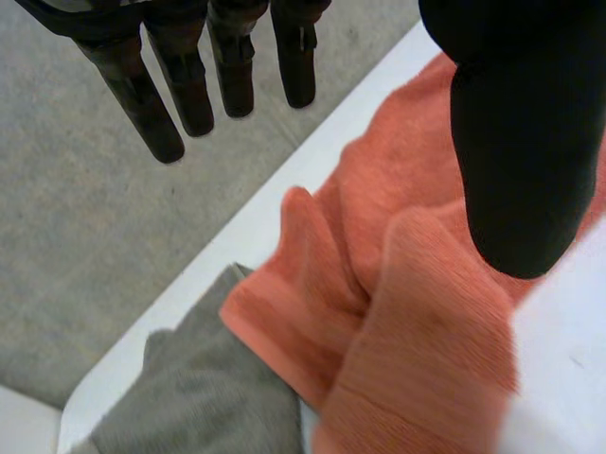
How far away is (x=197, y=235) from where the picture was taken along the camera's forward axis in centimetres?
61.4

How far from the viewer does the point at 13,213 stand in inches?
18.97

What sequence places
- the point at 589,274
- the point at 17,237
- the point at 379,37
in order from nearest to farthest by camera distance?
the point at 589,274 < the point at 17,237 < the point at 379,37

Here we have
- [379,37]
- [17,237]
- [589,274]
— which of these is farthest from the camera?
[379,37]

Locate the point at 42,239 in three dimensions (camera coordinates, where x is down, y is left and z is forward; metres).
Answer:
(0.013, 0.360, 0.506)

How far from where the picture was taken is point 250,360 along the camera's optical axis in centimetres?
27.8

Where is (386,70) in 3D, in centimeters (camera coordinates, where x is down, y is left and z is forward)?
(-28.5, -14.8, 66.0)

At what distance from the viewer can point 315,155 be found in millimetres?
603

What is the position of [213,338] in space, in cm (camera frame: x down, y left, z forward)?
(9.0, 7.5, 31.0)

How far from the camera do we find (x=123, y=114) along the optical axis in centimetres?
52.2

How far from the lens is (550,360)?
7.69 inches

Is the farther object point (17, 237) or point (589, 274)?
point (17, 237)

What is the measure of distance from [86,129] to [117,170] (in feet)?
0.22

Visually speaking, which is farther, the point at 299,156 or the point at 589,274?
the point at 299,156

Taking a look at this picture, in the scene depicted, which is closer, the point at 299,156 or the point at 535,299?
the point at 535,299

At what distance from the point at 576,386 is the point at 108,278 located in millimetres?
573

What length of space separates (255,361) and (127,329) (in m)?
0.41

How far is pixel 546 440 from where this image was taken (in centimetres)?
17.3

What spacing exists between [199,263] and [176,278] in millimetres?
62

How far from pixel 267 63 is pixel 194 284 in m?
0.37

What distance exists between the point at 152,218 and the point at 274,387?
404mm

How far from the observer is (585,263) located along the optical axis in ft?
0.72

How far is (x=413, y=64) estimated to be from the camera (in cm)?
61.4
